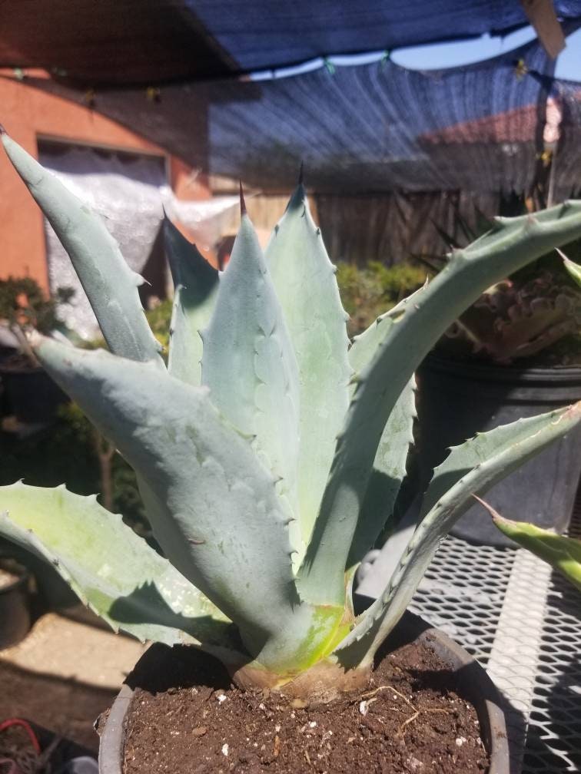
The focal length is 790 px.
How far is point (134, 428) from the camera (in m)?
0.483
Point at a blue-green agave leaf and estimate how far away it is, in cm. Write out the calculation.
Location: (312, 346)
Opposite edges: (300, 185), (306, 544)
Size in the image = sqrt((306 - 300)^2 + (544 - 185)^2) = 359 px
Physical size ≈ 25.0 cm
Distance from the camera = focal length * physical size / size in the image = 790 * 25.0 / 359 = 55.0 cm
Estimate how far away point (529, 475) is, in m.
0.686
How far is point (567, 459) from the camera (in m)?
0.687
